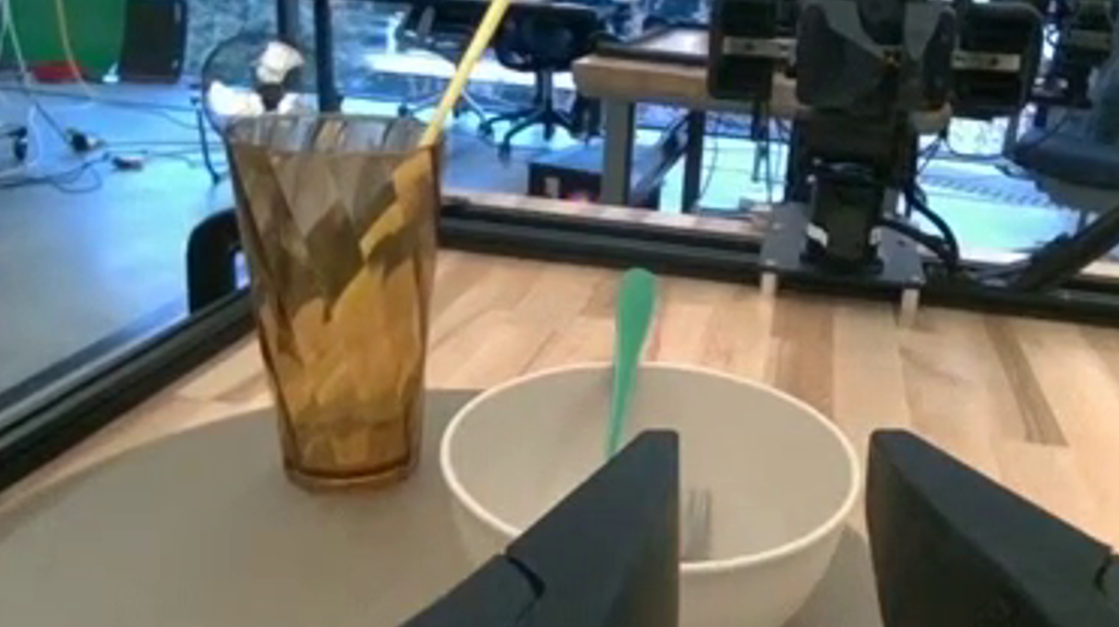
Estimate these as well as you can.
> Does the amber cup fall inside the left half of the frame?
yes
> Does nudging the green handle on its right side, as the camera sees it, move it farther or closer, relative to the amber cup?
closer
> If this image were a map with north pointing up, which of the amber cup or the green handle would lie further north?
the amber cup
> With a dark bar growing down from the image's top, would the green handle stay uncovered longer than the amber cup?
yes
